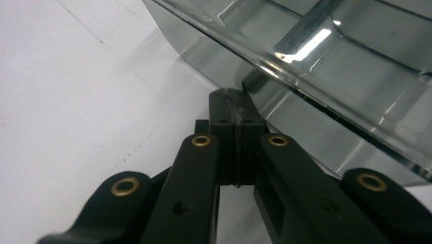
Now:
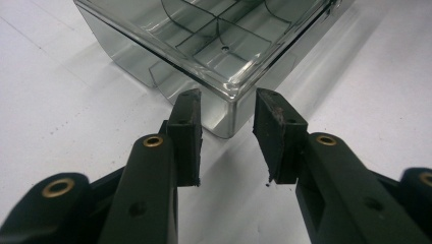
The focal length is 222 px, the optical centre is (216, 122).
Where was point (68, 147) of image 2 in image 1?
hidden
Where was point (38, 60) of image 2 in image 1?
[100, 57]
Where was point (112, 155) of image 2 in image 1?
hidden
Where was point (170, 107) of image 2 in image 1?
hidden
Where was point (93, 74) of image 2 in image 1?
[159, 75]
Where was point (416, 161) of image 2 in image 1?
out of view
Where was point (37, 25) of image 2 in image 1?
[95, 12]
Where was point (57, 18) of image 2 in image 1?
[114, 0]
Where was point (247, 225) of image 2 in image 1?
out of view
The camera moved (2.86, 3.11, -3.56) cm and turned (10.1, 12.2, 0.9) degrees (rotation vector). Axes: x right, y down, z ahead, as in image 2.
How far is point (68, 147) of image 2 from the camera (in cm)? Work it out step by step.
In image 1: hidden, so can't triangulate
Estimated depth: about 13.2 cm
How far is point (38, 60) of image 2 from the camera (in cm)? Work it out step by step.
In image 1: (100, 57)
Lens distortion: small
Without the rotation = (100, 57) rotated by (-10.1, -12.2, -0.9) degrees = (36, 94)
Parallax in y = 94 - 60 = 34 px
Pixels from centre = 94 - 122 = -28 px
Depth = (focal length * move down - pixels from centre * move ahead) / parallax = (222 * 3.11 - (-28) * (-3.56)) / 34 = (690.42 - 99.68) / 34 = 590.74 / 34 = 17.4 cm
